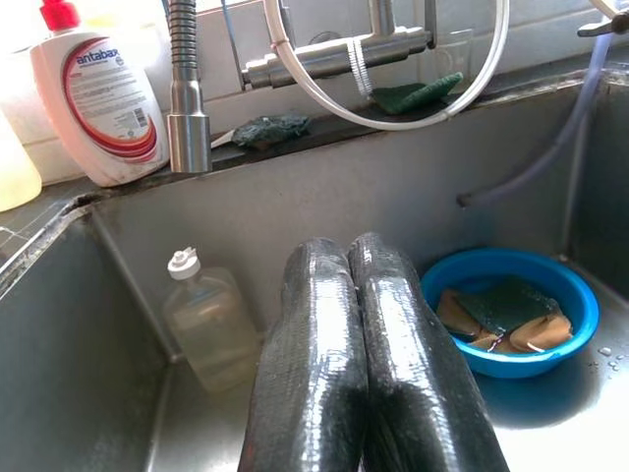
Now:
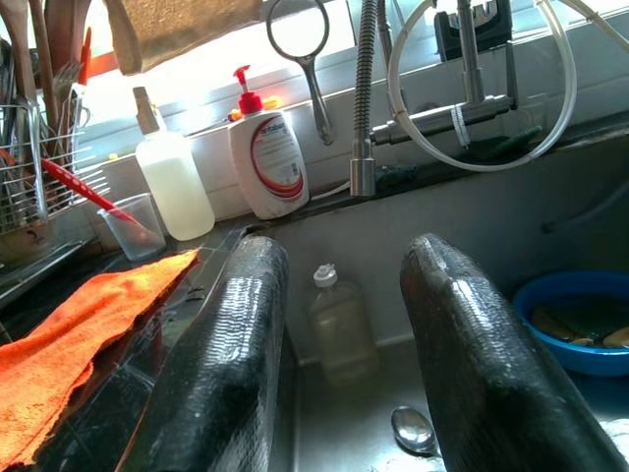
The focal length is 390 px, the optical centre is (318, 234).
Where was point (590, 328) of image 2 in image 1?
[497, 321]
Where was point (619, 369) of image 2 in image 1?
[524, 374]
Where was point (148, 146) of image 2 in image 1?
out of view
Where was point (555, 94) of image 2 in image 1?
[483, 32]
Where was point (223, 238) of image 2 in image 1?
[38, 214]
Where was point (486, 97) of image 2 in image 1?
[396, 29]
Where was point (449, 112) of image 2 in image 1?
[346, 47]
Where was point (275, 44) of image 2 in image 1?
out of view
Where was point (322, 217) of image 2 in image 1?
[182, 185]
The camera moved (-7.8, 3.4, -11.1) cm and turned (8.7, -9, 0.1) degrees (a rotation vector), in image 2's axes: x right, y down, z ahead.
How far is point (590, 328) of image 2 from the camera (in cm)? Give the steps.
Match in image 1: (497, 321)
Lens distortion: small
Without the rotation = (497, 321) rotated by (-8.7, 9, -0.1) degrees = (590, 397)
Shift in y = 397 - 328 = 69 px
Pixels from centre = 397 - 234 = 163 px
Depth = (focal length * move down - pixels from centre * move ahead) / shift = (390 * 3.4 - 163 * (-11.1)) / 69 = (1326 - (-1809.3)) / 69 = 3135.3 / 69 = 45.4 cm
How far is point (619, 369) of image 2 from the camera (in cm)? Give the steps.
Match in image 1: (524, 374)
Lens distortion: small
Without the rotation = (524, 374) rotated by (-8.7, 9, -0.1) degrees = (631, 465)
Shift in y = 465 - 369 = 96 px
Pixels from centre = 465 - 234 = 231 px
Depth = (focal length * move down - pixels from centre * move ahead) / shift = (390 * 3.4 - 231 * (-11.1)) / 96 = (1326 - (-2564.1)) / 96 = 3890.1 / 96 = 40.5 cm
